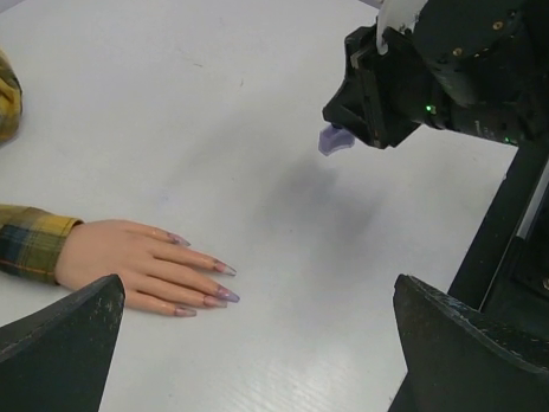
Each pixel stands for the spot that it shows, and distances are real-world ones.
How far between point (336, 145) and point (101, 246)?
25.1cm

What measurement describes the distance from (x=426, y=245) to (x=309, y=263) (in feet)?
0.435

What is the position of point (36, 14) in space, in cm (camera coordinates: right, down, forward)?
(-34.1, -27.2, 66.4)

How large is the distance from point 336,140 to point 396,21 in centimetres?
15.1

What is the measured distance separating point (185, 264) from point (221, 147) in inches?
6.63

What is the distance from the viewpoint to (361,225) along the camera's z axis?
51.1 centimetres

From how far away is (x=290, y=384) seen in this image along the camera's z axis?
15.96 inches

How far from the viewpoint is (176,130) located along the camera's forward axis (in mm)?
564

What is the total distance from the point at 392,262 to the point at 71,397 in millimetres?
420

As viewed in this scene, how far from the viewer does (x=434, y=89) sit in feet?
1.097

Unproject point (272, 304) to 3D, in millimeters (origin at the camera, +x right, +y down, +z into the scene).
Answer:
(-2, 96, 447)

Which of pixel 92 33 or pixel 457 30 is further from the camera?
pixel 92 33

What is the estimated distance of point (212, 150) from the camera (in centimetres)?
55.1

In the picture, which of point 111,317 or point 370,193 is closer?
point 111,317

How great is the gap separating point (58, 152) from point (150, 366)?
0.276 meters

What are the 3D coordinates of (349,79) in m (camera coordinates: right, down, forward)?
(0.062, -0.103, 0.390)

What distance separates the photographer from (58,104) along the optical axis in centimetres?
56.8

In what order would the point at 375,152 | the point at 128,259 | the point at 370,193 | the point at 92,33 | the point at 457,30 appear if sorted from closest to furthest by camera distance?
the point at 457,30
the point at 128,259
the point at 370,193
the point at 375,152
the point at 92,33

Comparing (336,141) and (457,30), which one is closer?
(457,30)

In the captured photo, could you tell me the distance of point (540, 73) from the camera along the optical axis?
10.81 inches

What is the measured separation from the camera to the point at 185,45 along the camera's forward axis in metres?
0.656

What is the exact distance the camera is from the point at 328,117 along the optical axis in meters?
0.460

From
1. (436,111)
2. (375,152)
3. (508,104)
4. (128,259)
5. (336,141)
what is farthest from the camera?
(375,152)
